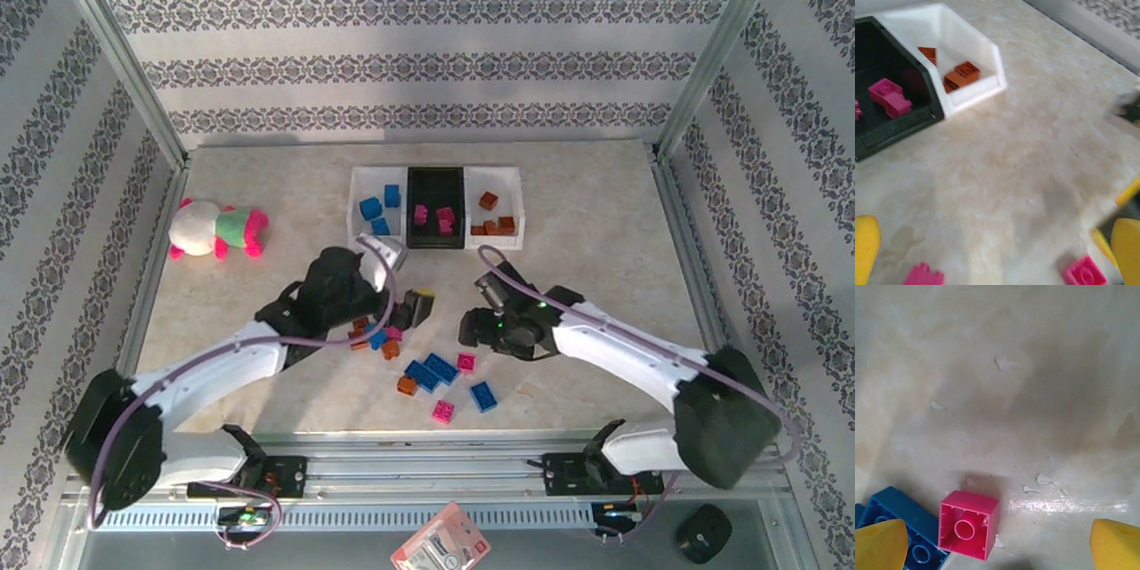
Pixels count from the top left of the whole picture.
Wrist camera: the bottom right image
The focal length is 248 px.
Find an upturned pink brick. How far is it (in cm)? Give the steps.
Location: (967, 523)
Edges: (960, 553), (975, 493)
Apparent size = √((975 − 960)² + (553 − 493)²) = 62 px
Physical size ≈ 3.7 cm
Distance = focal length × physical size ÷ apparent size = 248 × 3.7 ÷ 62 = 14.8 cm
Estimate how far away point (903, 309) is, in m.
0.155
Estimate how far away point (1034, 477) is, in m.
0.151
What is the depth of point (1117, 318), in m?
0.123
